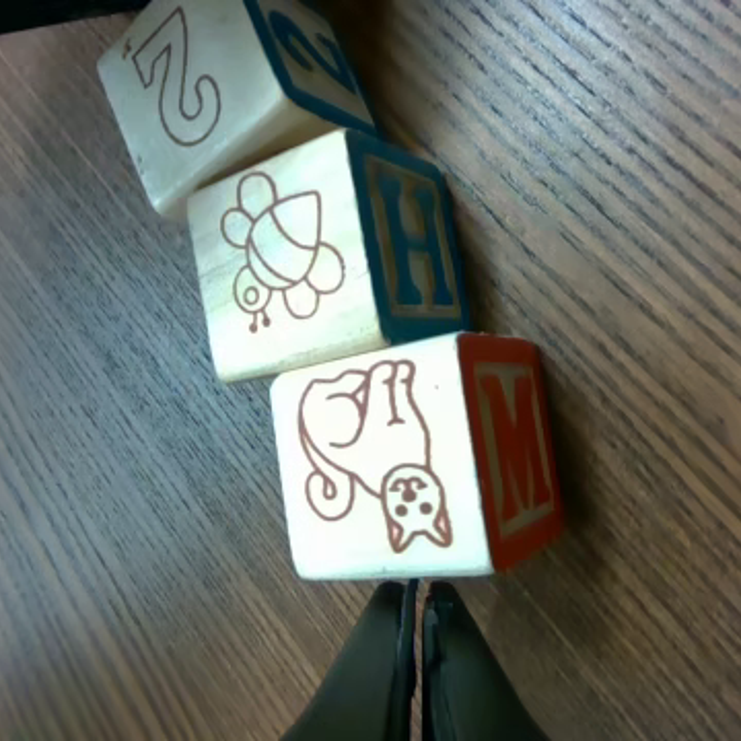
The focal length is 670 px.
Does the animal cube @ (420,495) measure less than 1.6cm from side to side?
nope
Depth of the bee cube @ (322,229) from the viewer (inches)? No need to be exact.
4in
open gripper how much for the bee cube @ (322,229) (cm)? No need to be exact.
4cm
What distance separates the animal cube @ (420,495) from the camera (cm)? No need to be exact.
8cm
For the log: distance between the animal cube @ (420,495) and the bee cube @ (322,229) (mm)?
38mm
